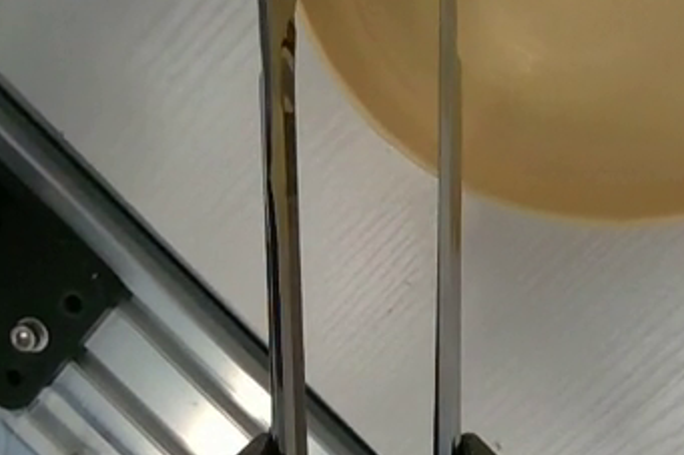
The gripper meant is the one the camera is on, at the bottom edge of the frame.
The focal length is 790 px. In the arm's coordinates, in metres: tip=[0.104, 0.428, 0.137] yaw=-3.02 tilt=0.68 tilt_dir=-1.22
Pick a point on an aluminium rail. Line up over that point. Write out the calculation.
Aluminium rail: pixel (127, 391)
Going straight down, the gripper lands at: (433, 326)
Offset right in the picture ≈ -0.114 m
Offset up in the picture ≈ -0.030 m
Picture right, in the arm's axes = (cos(yaw), sin(yaw)) = (cos(-3.02), sin(-3.02)) = (-0.993, -0.121)
Picture up, in the arm's axes = (-sin(yaw), cos(yaw)) = (0.121, -0.993)
Move = offset right * picture right + offset up * picture up = -0.114 * (-0.993, -0.121) + (-0.030) * (0.121, -0.993) = (0.110, 0.044) m
Target = tip + move = (0.104, 0.428) + (0.110, 0.044) = (0.214, 0.472) m
Distance to move = sqrt(0.110^2 + 0.044^2) = 0.118 m
Lined up before moving (within 0.02 m)? 0.118 >= 0.02, so no
